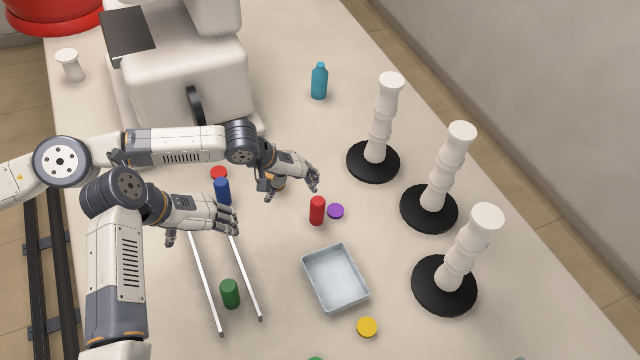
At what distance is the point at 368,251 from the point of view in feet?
4.19

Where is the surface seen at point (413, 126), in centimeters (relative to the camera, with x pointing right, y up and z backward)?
(33.4, 19.1, -159.8)

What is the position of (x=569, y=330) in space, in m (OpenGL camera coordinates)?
(0.651, -0.393, -1.166)

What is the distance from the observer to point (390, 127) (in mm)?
1327

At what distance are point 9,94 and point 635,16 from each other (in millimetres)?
3178

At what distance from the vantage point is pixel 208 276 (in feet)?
3.94

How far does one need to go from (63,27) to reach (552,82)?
2171mm

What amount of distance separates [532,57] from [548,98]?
21.8 centimetres

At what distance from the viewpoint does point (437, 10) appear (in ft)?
9.06

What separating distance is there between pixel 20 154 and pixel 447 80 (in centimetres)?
250.3

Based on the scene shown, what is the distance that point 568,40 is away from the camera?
1998 millimetres

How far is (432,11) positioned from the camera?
281.0 cm

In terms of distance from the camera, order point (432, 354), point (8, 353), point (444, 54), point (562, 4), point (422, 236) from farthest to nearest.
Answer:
point (444, 54)
point (562, 4)
point (8, 353)
point (422, 236)
point (432, 354)

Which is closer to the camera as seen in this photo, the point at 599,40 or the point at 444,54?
the point at 599,40

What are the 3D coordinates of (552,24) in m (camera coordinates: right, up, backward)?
(1.065, 0.712, -2.049)

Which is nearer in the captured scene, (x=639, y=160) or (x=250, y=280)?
(x=250, y=280)

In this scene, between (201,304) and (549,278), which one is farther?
(549,278)

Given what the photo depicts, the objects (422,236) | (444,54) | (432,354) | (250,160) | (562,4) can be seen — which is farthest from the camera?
(444,54)

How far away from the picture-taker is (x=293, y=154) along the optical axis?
101.4 centimetres

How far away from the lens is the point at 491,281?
4.069 ft

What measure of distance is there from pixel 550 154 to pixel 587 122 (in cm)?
28.6

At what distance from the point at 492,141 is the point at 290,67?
1.44 metres

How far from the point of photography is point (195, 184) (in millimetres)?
1387
